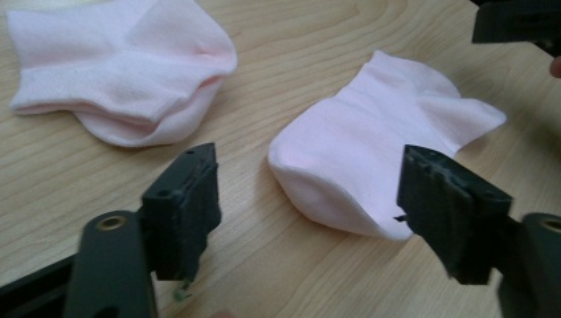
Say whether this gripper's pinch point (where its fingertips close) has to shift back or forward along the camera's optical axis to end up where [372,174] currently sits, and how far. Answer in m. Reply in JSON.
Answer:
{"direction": "forward", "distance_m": 0.029}

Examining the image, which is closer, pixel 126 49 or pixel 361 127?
pixel 126 49

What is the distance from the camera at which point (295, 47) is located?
0.201 metres

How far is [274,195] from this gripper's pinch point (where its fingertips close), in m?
0.024

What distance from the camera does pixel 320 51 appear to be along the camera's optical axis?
0.677 ft

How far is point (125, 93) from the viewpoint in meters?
0.119

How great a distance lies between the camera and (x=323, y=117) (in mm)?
159

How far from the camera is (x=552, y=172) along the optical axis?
20.2cm

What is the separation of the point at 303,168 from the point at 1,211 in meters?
0.109

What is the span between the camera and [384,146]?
15.8cm

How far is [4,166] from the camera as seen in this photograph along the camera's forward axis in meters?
0.108

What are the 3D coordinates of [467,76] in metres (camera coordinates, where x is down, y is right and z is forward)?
(-0.072, 0.163, 0.248)

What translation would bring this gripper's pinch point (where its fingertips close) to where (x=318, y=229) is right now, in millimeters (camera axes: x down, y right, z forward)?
(24, 7, 15)

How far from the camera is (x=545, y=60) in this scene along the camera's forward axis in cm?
31.6

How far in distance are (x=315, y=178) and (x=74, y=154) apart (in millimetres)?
99

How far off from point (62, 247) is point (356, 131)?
0.458 feet

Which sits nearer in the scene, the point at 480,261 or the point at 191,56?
the point at 480,261

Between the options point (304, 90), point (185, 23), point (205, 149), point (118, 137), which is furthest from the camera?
point (304, 90)

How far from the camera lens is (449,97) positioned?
21.0 cm

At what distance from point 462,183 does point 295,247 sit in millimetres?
70

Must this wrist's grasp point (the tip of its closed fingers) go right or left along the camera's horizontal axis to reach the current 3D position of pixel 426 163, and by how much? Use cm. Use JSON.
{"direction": "right", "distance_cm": 3.4}

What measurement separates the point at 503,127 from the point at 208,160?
0.764ft

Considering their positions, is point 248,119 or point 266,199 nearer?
point 266,199

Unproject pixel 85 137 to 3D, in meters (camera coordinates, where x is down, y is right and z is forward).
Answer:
(-0.010, -0.084, 0.123)

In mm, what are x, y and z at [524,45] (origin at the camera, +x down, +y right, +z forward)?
(-129, 278, 325)

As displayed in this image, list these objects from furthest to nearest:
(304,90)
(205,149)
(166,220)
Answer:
(304,90), (205,149), (166,220)
